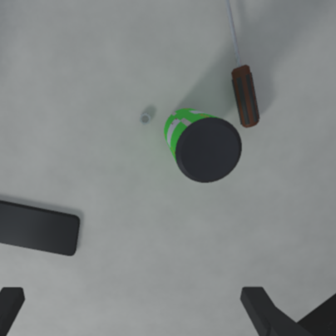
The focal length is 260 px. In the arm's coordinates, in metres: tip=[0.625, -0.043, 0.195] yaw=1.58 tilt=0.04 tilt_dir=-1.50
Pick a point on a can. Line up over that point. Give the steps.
Can: pixel (202, 144)
Where the gripper would land: (139, 158)
Gap right in the picture ≈ 0.049 m
Gap up in the picture ≈ 0.044 m
Picture right, in the arm's axes = (cos(yaw), sin(yaw)) = (cos(1.58), sin(1.58)) = (-0.009, 1.000)
Picture up, in the arm's axes = (-sin(yaw), cos(yaw)) = (-1.000, -0.009)
Move = gap right × picture right + gap up × picture up = 0.049 × (-0.009, 1.000) + 0.044 × (-1.000, -0.009) = (-0.044, 0.049) m
New position = tip + move = (0.625, -0.043) + (-0.044, 0.049) = (0.581, 0.006) m
Length of the move = √((-0.044)² + 0.049²) = 0.066 m
Lined up before the move (within 0.02 m)? 0.066 ≥ 0.02, so no
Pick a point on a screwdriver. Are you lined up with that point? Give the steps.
Screwdriver: pixel (243, 82)
Where the gripper would land: (139, 158)
Gap right in the picture ≈ 0.114 m
Gap up in the picture ≈ 0.091 m
Picture right, in the arm's axes = (cos(yaw), sin(yaw)) = (cos(1.58), sin(1.58)) = (-0.009, 1.000)
Picture up, in the arm's axes = (-sin(yaw), cos(yaw)) = (-1.000, -0.009)
Move = gap right × picture right + gap up × picture up = 0.114 × (-0.009, 1.000) + 0.091 × (-1.000, -0.009) = (-0.092, 0.113) m
New position = tip + move = (0.625, -0.043) + (-0.092, 0.113) = (0.533, 0.070) m
Length of the move = √((-0.092)² + 0.113²) = 0.146 m
Lined up (within 0.02 m)? 0.146 ≥ 0.02, so no
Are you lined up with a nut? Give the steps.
Nut: pixel (146, 122)
Where the gripper would land: (139, 158)
Gap right in the picture ≈ 0.007 m
Gap up in the picture ≈ 0.047 m
Picture right, in the arm's axes = (cos(yaw), sin(yaw)) = (cos(1.58), sin(1.58)) = (-0.009, 1.000)
Picture up, in the arm's axes = (-sin(yaw), cos(yaw)) = (-1.000, -0.009)
Move = gap right × picture right + gap up × picture up = 0.007 × (-0.009, 1.000) + 0.047 × (-1.000, -0.009) = (-0.047, 0.007) m
New position = tip + move = (0.625, -0.043) + (-0.047, 0.007) = (0.578, -0.036) m
Length of the move = √((-0.047)² + 0.007²) = 0.048 m
Lined up (within 0.02 m)? 0.048 ≥ 0.02, so no
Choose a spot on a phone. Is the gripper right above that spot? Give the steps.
Phone: pixel (28, 226)
Where the gripper would land: (139, 158)
Gap right in the picture ≈ -0.163 m
Gap up in the picture ≈ -0.100 m
Picture right, in the arm's axes = (cos(yaw), sin(yaw)) = (cos(1.58), sin(1.58)) = (-0.009, 1.000)
Picture up, in the arm's axes = (-sin(yaw), cos(yaw)) = (-1.000, -0.009)
Move = gap right × picture right + gap up × picture up = -0.163 × (-0.009, 1.000) + (-0.100) × (-1.000, -0.009) = (0.101, -0.162) m
New position = tip + move = (0.625, -0.043) + (0.101, -0.162) = (0.726, -0.205) m
Length of the move = √(0.101² + (-0.162)²) = 0.191 m
Lined up (within 0.02 m)? 0.191 ≥ 0.02, so no
